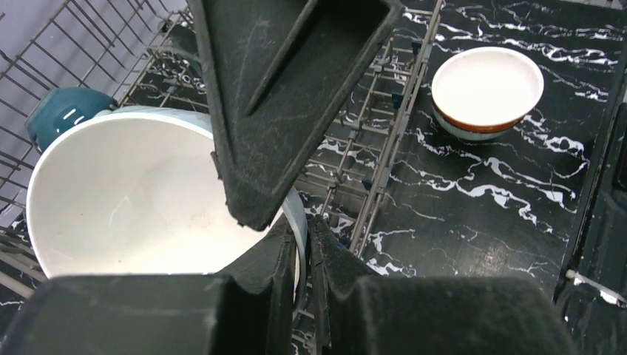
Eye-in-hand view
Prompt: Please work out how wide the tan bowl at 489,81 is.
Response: 12.3 centimetres

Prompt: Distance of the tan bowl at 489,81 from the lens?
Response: 39.0 centimetres

